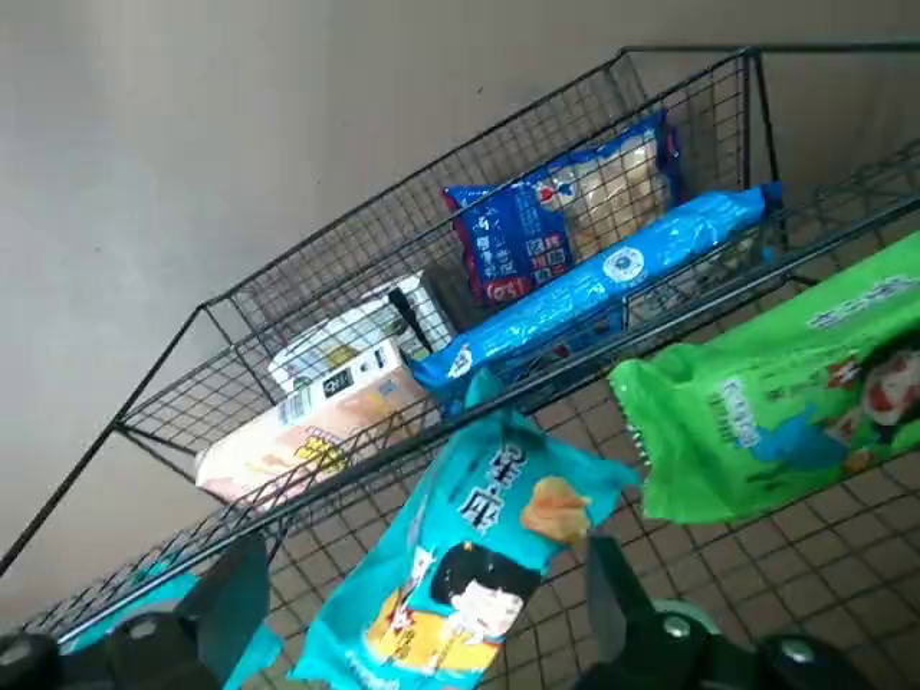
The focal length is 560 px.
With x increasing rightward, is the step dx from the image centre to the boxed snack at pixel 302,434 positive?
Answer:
no
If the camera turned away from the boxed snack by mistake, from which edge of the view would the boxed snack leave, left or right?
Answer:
left
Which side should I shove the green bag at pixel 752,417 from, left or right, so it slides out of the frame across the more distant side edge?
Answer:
right
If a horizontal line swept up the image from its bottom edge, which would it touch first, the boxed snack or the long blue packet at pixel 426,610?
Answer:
the long blue packet
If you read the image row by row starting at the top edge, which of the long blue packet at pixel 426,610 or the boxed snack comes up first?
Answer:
the boxed snack
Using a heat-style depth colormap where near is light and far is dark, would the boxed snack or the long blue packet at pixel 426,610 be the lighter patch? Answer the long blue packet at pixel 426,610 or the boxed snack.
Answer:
the long blue packet
